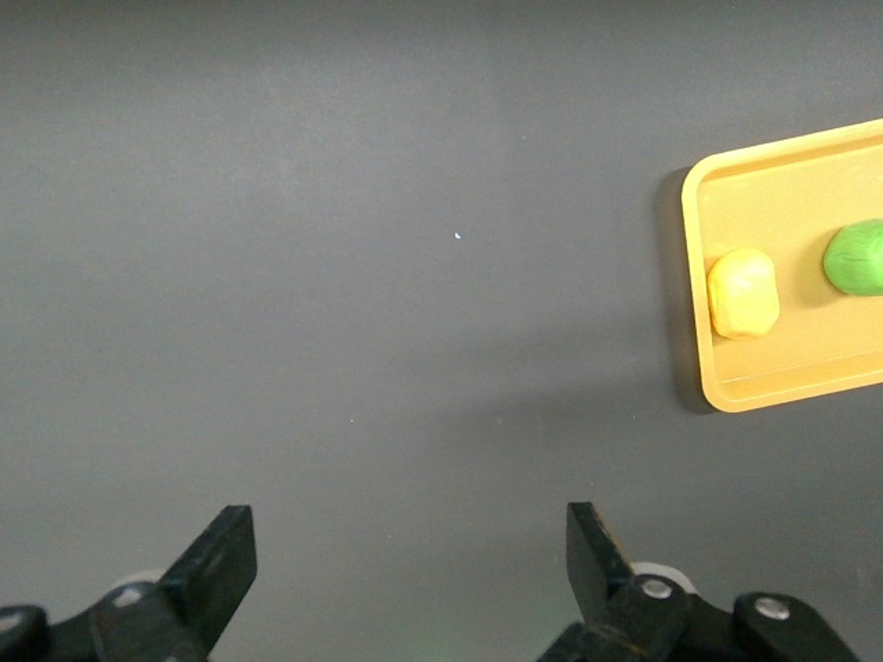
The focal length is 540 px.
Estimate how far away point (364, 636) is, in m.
0.63
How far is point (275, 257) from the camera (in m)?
0.54
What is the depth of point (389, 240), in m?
0.54
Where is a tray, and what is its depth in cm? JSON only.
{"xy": [777, 199], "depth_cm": 53.6}
